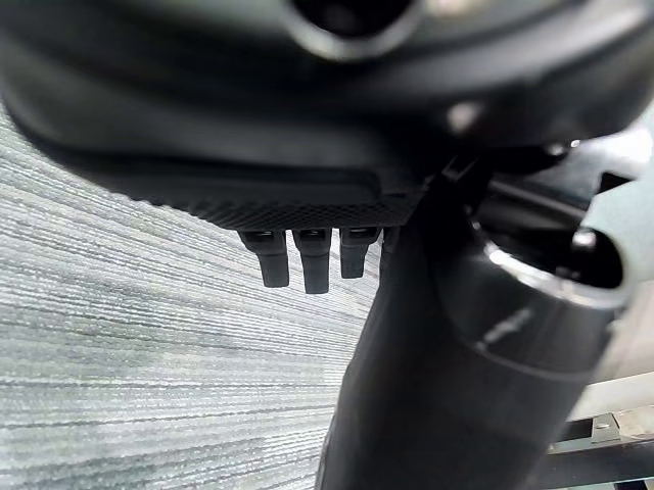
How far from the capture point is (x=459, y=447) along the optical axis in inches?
2.54

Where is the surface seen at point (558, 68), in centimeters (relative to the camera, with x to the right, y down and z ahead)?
(3.2, -2.8, 4.6)

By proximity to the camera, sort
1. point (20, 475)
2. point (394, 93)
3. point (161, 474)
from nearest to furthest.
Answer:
point (394, 93) → point (20, 475) → point (161, 474)

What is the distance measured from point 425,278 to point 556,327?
0.023 metres

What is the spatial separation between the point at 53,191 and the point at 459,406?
273 millimetres

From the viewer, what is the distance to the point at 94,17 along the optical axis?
39 mm

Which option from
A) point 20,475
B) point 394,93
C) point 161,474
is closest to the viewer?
point 394,93

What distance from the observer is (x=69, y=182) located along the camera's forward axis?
0.713 feet

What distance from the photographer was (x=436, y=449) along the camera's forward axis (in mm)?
66

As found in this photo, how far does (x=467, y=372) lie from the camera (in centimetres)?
6.0

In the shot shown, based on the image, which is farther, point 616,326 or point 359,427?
point 359,427

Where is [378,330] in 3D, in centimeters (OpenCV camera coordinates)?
(0.9, 1.8, 7.5)

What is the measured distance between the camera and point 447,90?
0.048 metres

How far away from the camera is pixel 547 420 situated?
0.060m

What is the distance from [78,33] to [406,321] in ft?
0.232

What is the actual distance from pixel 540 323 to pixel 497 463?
0.033 meters

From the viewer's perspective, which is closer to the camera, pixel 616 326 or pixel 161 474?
pixel 616 326

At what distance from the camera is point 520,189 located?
0.203 ft

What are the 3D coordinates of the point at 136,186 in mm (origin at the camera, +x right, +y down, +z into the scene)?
(-41, -14, 61)

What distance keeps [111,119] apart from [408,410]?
0.078m

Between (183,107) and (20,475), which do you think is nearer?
(183,107)

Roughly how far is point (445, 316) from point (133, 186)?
0.066m

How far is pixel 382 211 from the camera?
0.080 metres
